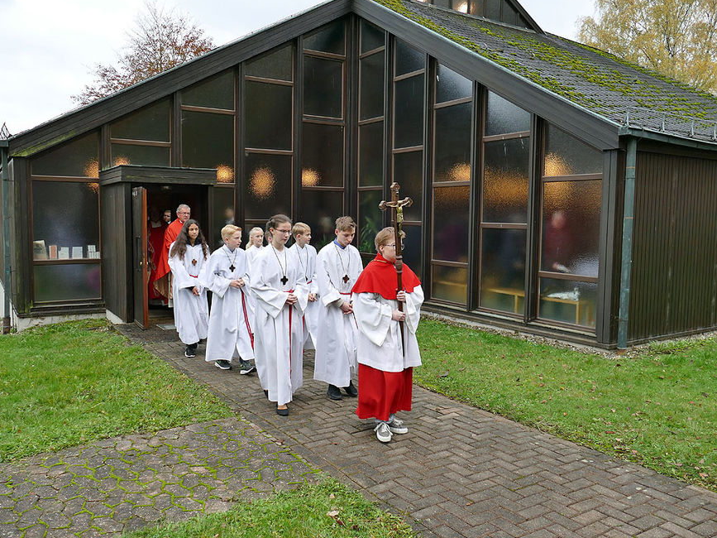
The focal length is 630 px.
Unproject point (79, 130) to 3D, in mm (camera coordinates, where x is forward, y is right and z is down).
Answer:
(11916, -5274, -2622)

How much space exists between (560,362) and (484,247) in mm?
3249

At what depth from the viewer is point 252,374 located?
836 centimetres

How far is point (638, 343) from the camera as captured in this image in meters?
9.50

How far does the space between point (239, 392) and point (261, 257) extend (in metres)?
1.72

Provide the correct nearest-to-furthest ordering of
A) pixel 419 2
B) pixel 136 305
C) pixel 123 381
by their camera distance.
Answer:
pixel 123 381 < pixel 136 305 < pixel 419 2

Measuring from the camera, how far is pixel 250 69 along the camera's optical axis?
1371cm

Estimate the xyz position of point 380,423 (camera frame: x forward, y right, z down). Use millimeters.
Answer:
(5869, 199, 1426)

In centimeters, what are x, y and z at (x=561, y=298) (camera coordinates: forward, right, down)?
(1018, 325, 47)

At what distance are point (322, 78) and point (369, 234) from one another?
3786 mm

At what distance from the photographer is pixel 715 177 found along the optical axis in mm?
10464

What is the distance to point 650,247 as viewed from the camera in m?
9.51

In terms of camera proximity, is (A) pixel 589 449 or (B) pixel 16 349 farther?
(B) pixel 16 349

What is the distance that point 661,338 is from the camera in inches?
387

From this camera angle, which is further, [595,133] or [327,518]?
[595,133]

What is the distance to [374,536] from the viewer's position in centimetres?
408

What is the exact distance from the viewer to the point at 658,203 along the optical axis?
957 cm

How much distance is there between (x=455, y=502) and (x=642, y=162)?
668 centimetres

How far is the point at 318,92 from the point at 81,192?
568cm

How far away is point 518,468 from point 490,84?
7727 mm

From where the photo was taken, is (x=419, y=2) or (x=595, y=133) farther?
(x=419, y=2)

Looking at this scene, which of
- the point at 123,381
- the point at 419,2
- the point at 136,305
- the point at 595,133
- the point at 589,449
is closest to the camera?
the point at 589,449

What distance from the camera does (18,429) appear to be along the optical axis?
600cm
